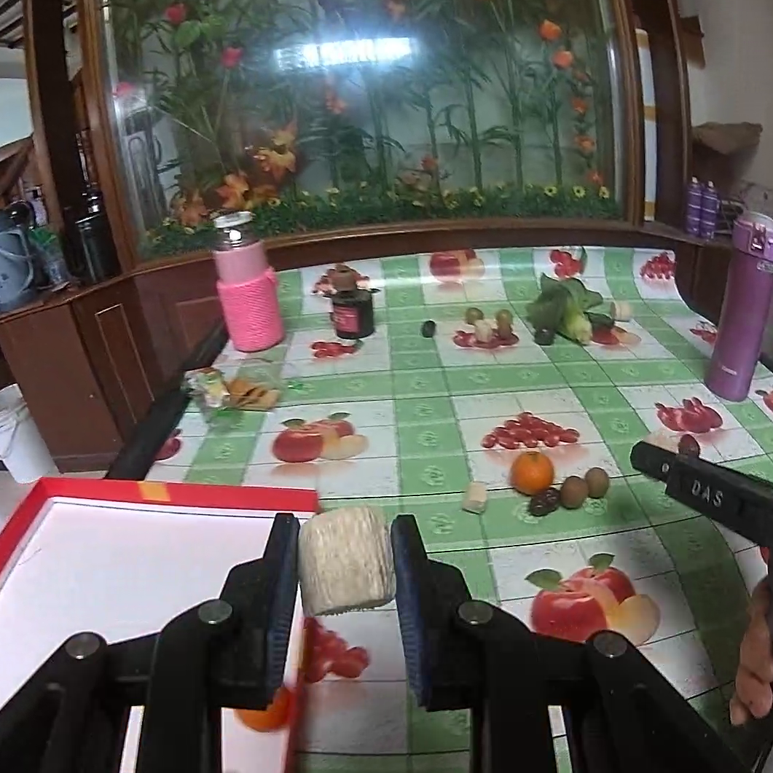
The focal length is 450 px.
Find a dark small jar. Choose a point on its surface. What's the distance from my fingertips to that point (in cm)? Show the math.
Where the fingertips would meet: pixel (344, 527), depth ≈ 13.1 cm
Dark small jar: pixel (351, 313), depth ≈ 58.4 cm
Ahead = object depth - fingertip depth = 58.4 - 13.1 = 45.3 cm
Right of the fingertips ≈ 0.8 cm
Down from the fingertips ≈ -16.2 cm
Total distance = sqrt(ahead^2 + right^2 + down^2) = sqrt(45.3^2 + 0.8^2 + (-16.2)^2) = 48.1 cm
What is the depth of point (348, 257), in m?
1.35
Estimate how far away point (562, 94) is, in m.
1.12
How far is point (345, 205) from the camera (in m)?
1.36
